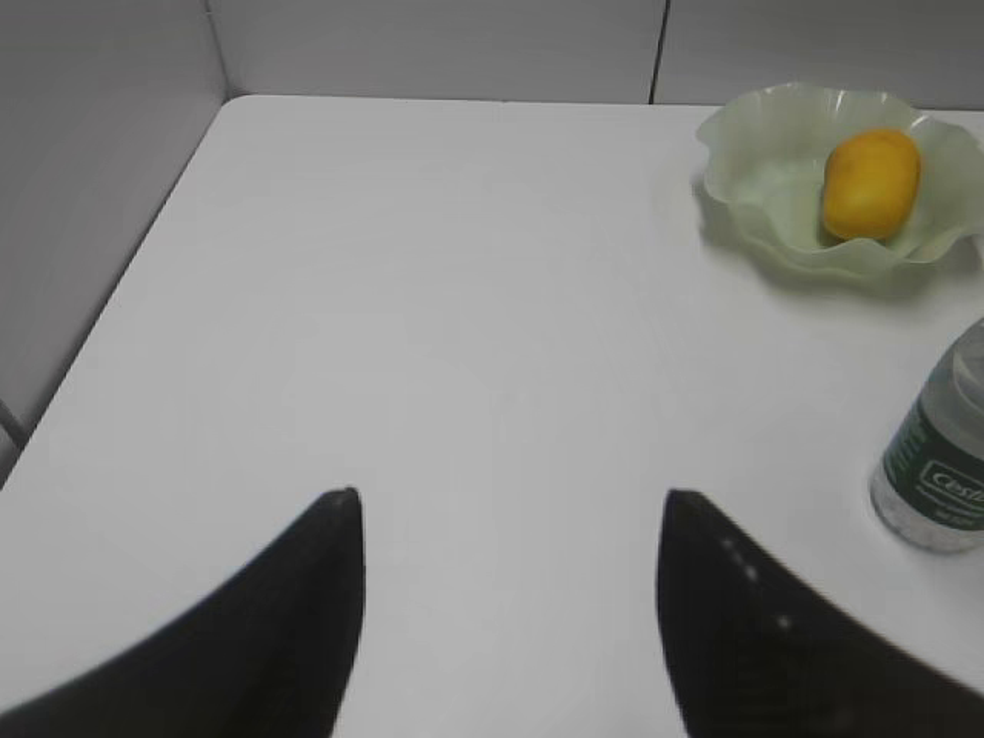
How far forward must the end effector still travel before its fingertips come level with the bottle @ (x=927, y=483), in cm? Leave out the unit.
21.2

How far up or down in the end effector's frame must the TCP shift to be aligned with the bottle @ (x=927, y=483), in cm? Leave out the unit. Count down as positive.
11.4

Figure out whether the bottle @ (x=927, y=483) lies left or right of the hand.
right

